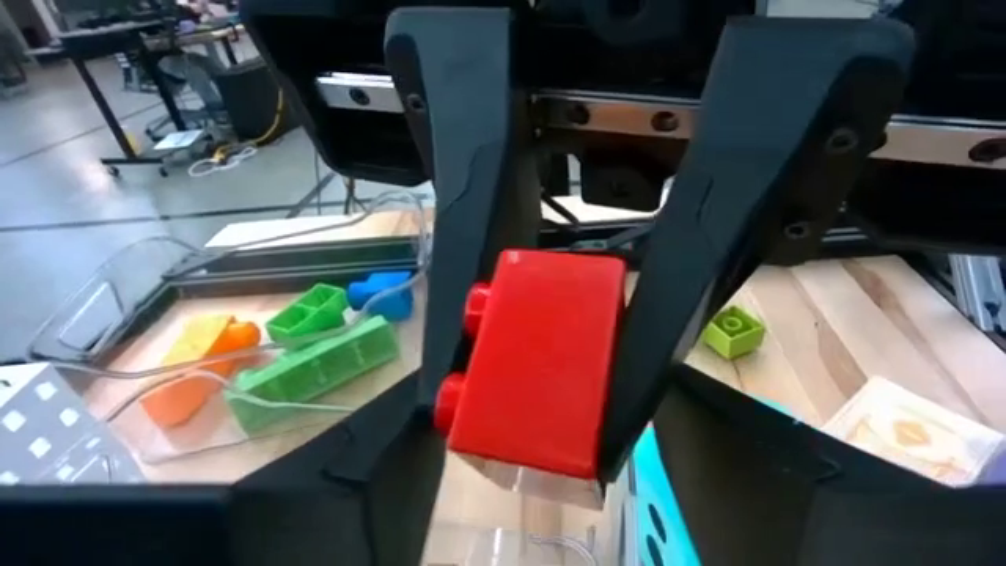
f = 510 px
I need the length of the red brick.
1.2 inches

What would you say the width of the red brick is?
0.7 inches

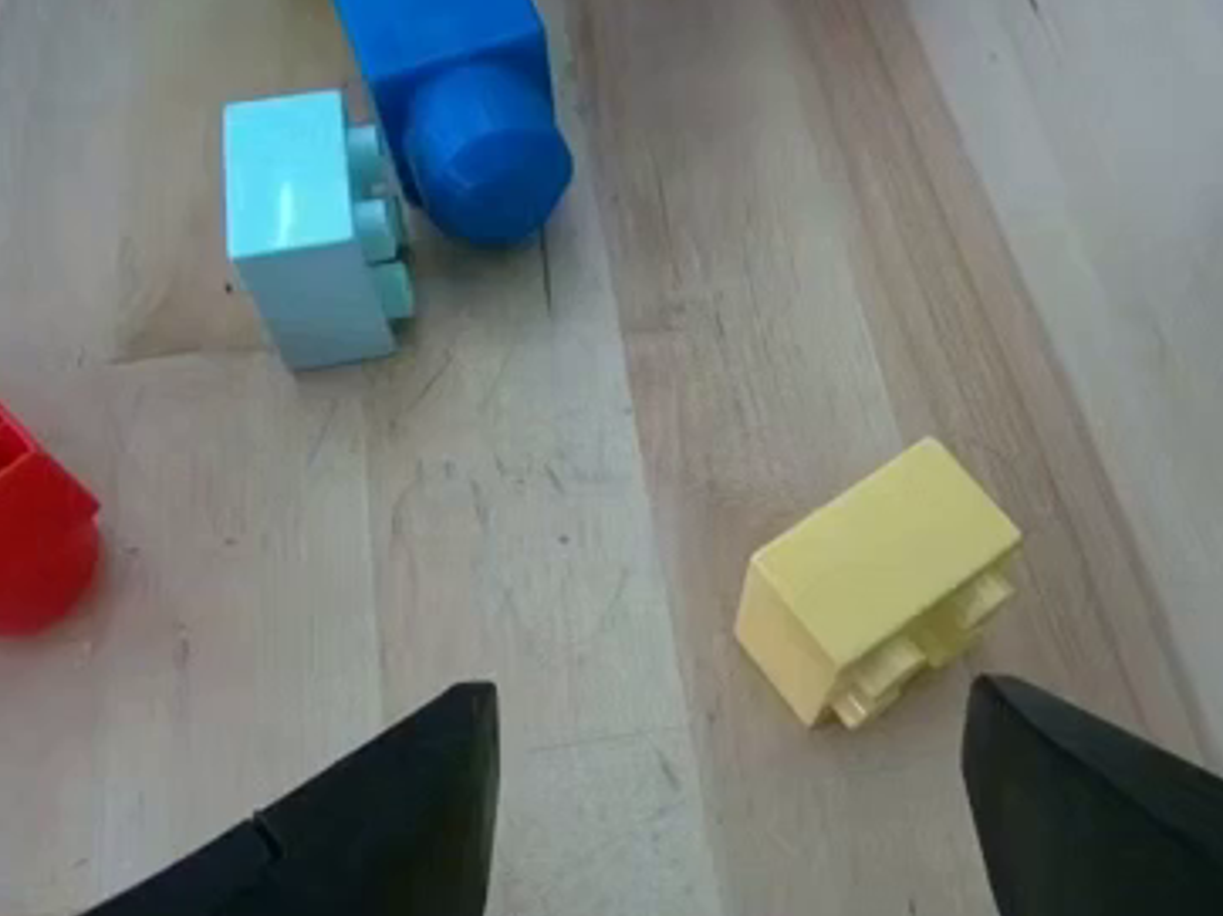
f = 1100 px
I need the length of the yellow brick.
1.6 inches

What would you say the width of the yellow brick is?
1.1 inches

